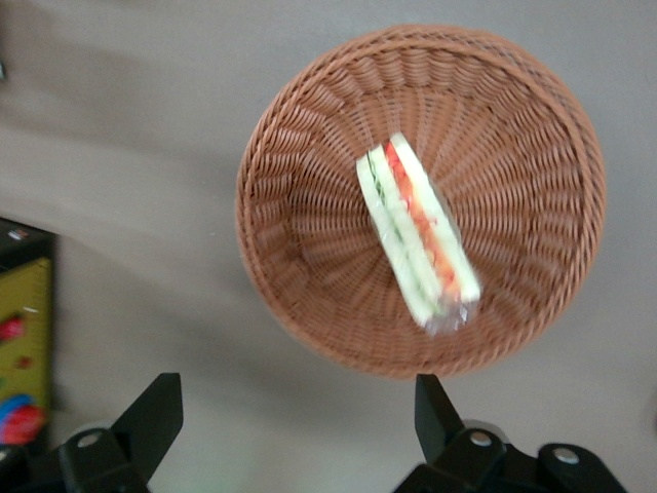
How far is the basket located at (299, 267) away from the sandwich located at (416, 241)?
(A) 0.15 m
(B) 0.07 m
A

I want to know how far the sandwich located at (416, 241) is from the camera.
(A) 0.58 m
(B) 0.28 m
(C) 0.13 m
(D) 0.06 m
B

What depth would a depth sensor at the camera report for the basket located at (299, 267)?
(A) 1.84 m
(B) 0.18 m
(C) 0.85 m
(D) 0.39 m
D

